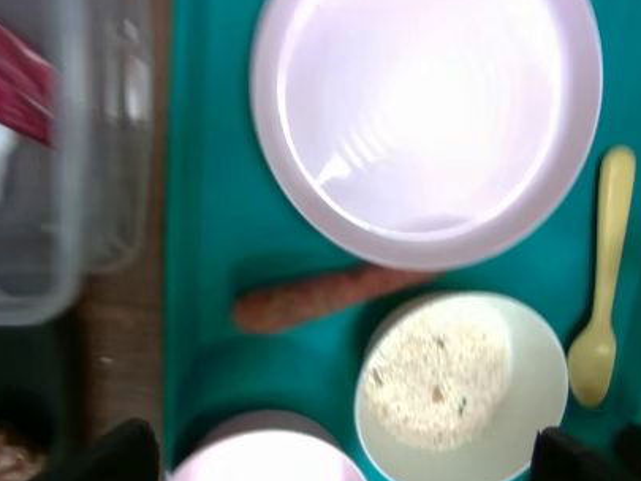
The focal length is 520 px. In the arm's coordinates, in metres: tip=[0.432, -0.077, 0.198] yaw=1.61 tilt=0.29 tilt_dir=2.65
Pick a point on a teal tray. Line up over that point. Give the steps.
Teal tray: pixel (244, 242)
Going straight down, the gripper lands at: (290, 251)
Gap right in the picture ≈ -0.026 m
Gap up in the picture ≈ 0.006 m
Picture right, in the arm's axes = (cos(yaw), sin(yaw)) = (cos(1.61), sin(1.61)) = (-0.039, 0.999)
Picture up, in the arm's axes = (-sin(yaw), cos(yaw)) = (-0.999, -0.039)
Move = gap right × picture right + gap up × picture up = -0.026 × (-0.039, 0.999) + 0.006 × (-0.999, -0.039) = (-0.005, -0.026) m
New position = tip + move = (0.432, -0.077) + (-0.005, -0.026) = (0.427, -0.103) m
Length of the move = √((-0.005)² + (-0.026)²) = 0.026 m
Lined up before moving (within 0.02 m)? 0.026 ≥ 0.02, so no
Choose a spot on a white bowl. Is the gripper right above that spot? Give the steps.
White bowl: pixel (459, 472)
Going straight down, the gripper lands at: (290, 251)
Gap right in the picture ≈ 0.101 m
Gap up in the picture ≈ -0.136 m
Picture right, in the arm's axes = (cos(yaw), sin(yaw)) = (cos(1.61), sin(1.61)) = (-0.039, 0.999)
Picture up, in the arm's axes = (-sin(yaw), cos(yaw)) = (-0.999, -0.039)
Move = gap right × picture right + gap up × picture up = 0.101 × (-0.039, 0.999) + (-0.136) × (-0.999, -0.039) = (0.132, 0.106) m
New position = tip + move = (0.432, -0.077) + (0.132, 0.106) = (0.564, 0.029) m
Length of the move = √(0.132² + 0.106²) = 0.169 m
Lined up (within 0.02 m)? 0.169 ≥ 0.02, so no
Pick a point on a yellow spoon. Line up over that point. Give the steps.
Yellow spoon: pixel (592, 350)
Going straight down, the gripper lands at: (290, 251)
Gap right in the picture ≈ 0.187 m
Gap up in the picture ≈ -0.064 m
Picture right, in the arm's axes = (cos(yaw), sin(yaw)) = (cos(1.61), sin(1.61)) = (-0.039, 0.999)
Picture up, in the arm's axes = (-sin(yaw), cos(yaw)) = (-0.999, -0.039)
Move = gap right × picture right + gap up × picture up = 0.187 × (-0.039, 0.999) + (-0.064) × (-0.999, -0.039) = (0.057, 0.189) m
New position = tip + move = (0.432, -0.077) + (0.057, 0.189) = (0.489, 0.112) m
Length of the move = √(0.057² + 0.189²) = 0.197 m
Lined up before moving (within 0.02 m)? 0.197 ≥ 0.02, so no
